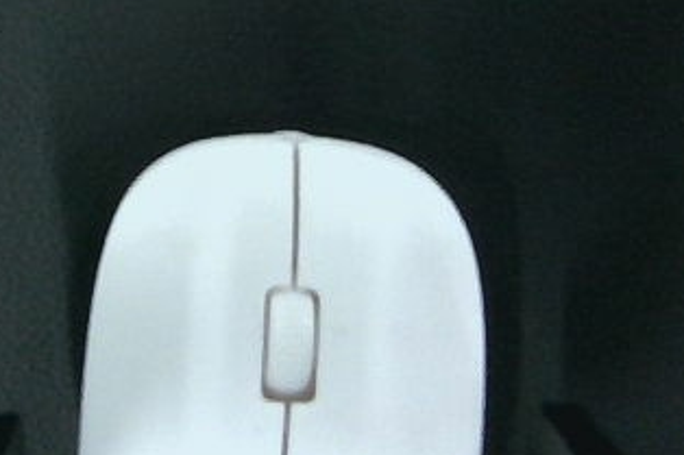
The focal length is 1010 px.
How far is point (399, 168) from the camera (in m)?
0.148
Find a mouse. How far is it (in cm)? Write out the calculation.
Pixel: (284, 414)
Endpoints: (83, 367), (484, 367)
Size in pixels = 484 - 83 = 401 px
Actual size ≈ 5.8 cm
Depth = focal length * actual size / size in pixels = 1010 * 5.8 / 401 = 14.6 cm
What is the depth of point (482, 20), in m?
0.157
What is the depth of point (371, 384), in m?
0.146
